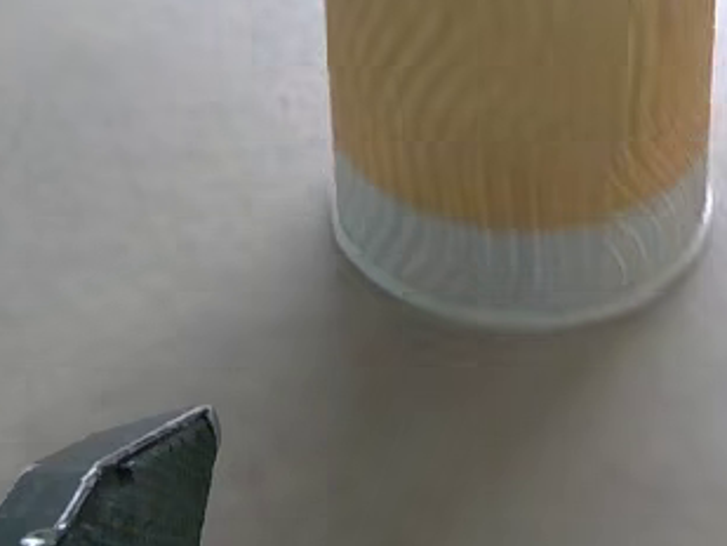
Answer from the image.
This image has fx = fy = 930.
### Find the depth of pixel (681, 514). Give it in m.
0.123

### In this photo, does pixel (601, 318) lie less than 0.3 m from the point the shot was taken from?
Yes

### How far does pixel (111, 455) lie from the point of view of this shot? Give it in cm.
8.1

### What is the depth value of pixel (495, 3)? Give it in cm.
13.0

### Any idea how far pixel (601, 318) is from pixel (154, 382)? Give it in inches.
2.9

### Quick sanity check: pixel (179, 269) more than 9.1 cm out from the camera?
Yes

